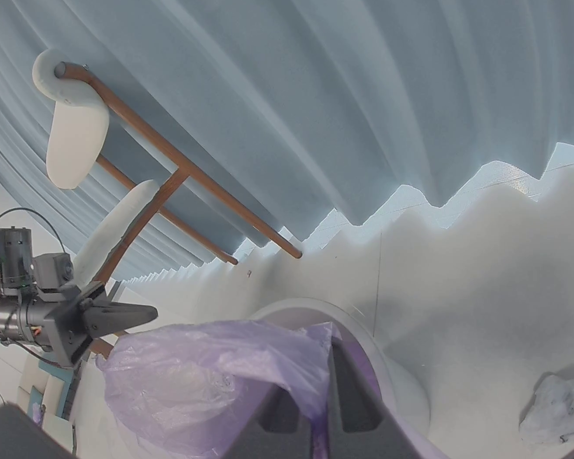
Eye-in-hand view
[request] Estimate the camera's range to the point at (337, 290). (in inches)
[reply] 20.2
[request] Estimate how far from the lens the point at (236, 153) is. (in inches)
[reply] 20.5
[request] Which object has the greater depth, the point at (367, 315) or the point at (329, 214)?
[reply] point at (329, 214)
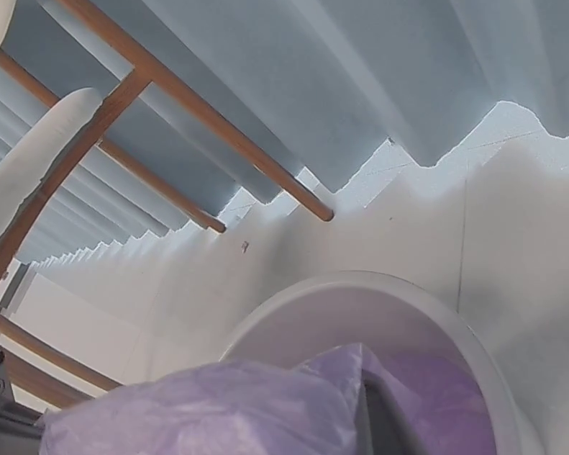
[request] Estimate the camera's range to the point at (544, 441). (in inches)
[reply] 10.8
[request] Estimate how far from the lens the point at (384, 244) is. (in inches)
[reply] 22.2
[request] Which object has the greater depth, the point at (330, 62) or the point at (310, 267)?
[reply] point at (310, 267)
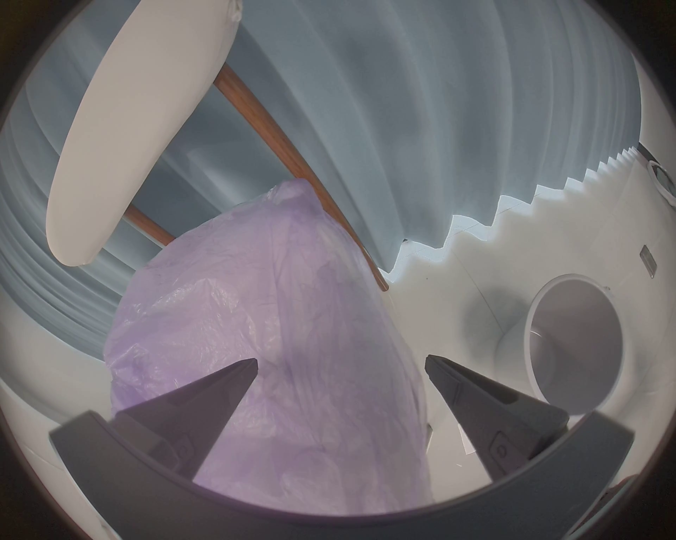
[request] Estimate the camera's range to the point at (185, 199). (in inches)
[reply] 13.6
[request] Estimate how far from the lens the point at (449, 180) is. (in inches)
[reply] 17.4
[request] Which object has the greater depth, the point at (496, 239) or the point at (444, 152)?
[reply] point at (496, 239)
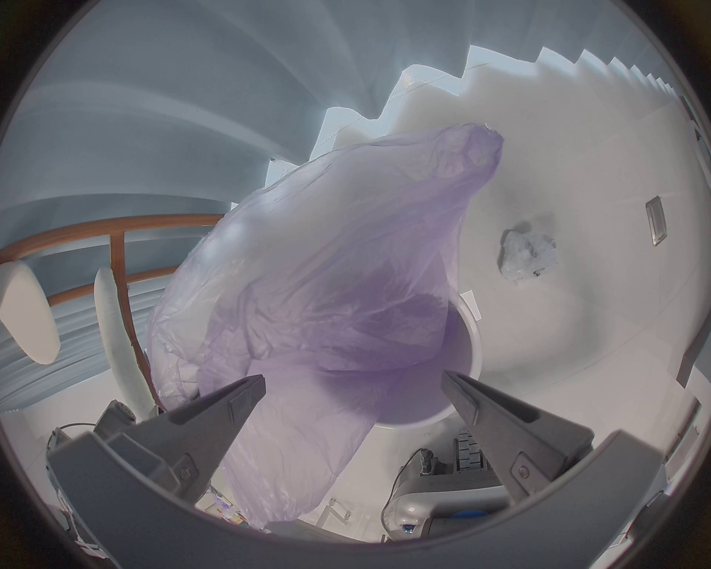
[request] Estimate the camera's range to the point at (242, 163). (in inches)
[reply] 15.3
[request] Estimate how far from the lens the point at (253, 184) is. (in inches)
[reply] 17.9
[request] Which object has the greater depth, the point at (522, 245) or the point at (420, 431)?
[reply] point at (420, 431)
